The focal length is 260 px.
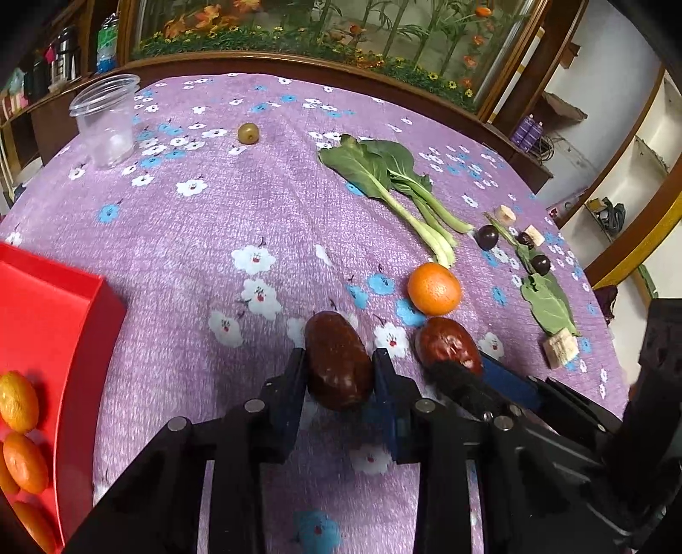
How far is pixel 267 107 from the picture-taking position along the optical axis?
0.292 metres

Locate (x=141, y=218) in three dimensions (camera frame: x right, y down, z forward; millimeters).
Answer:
(-146, -50, 147)

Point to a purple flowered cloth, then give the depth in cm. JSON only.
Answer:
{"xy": [213, 205], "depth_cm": 17.3}

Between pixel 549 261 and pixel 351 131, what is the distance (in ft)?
1.017

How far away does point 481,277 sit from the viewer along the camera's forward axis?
8.38 inches

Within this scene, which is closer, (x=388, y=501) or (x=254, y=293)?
(x=388, y=501)

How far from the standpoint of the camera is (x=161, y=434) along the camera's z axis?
2.27 inches

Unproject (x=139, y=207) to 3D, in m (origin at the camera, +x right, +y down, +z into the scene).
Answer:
(-0.155, -0.061, 0.152)

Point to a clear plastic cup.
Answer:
(105,119)

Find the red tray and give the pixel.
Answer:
(64, 324)

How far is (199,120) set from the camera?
239mm

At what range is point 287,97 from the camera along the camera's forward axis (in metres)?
0.335

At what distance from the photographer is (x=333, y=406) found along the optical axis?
0.348 feet

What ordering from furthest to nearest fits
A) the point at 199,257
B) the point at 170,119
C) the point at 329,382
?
1. the point at 170,119
2. the point at 199,257
3. the point at 329,382

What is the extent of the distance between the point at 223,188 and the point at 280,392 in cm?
17.0

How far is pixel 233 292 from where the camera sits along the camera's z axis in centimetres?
14.2

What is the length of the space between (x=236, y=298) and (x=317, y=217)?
0.090 meters

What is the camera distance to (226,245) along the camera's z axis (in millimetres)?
156

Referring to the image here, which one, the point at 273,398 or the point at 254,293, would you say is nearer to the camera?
the point at 273,398

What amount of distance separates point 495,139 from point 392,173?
1.300 metres
